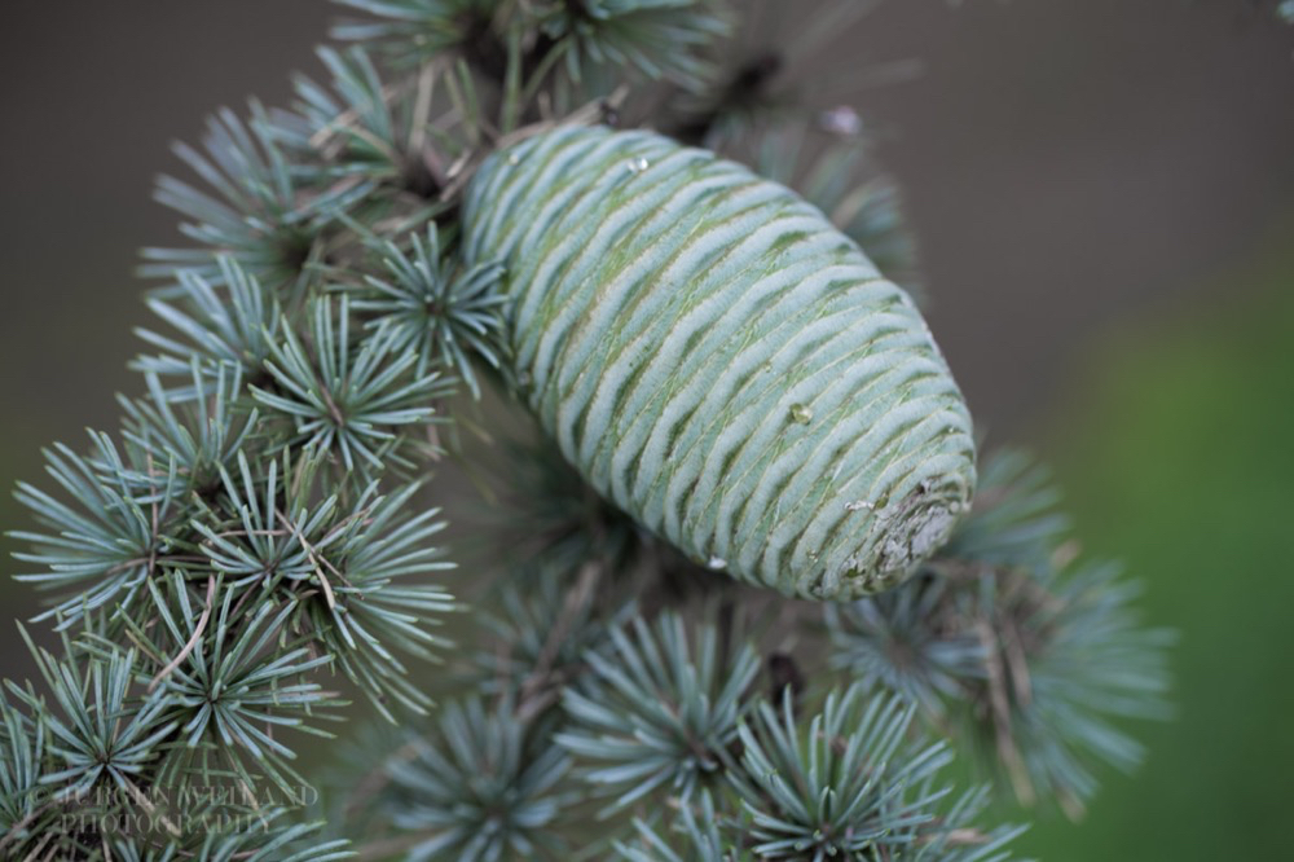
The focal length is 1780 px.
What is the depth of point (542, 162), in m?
0.224
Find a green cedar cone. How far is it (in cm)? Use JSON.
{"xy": [723, 360], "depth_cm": 20.8}
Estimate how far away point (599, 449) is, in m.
0.216
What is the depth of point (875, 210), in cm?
27.6
